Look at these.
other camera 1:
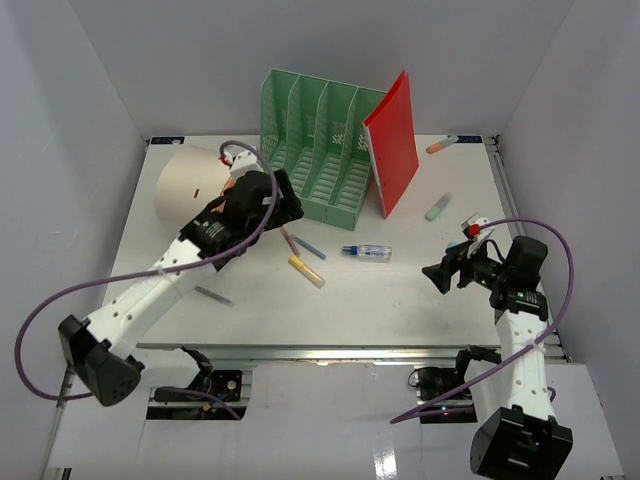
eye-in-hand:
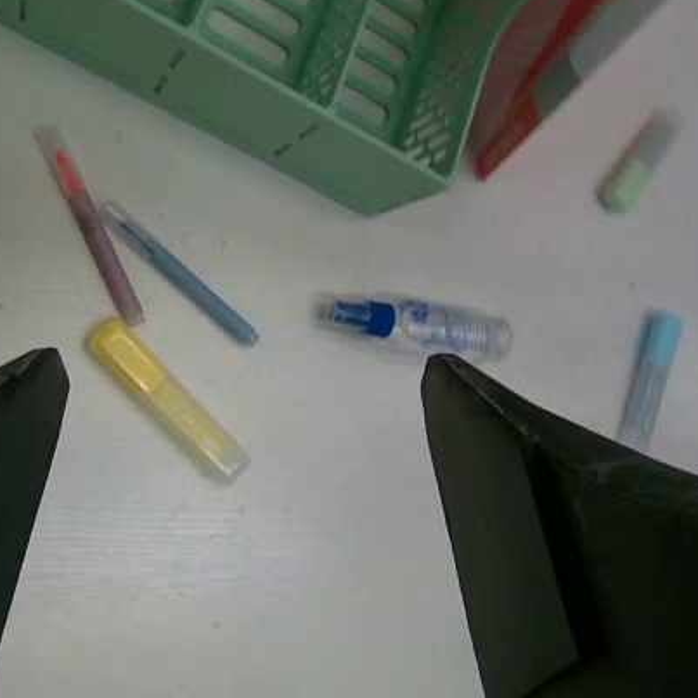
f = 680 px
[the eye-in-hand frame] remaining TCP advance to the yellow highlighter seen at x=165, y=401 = 11.2 cm
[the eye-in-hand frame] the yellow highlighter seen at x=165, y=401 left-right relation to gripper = Left
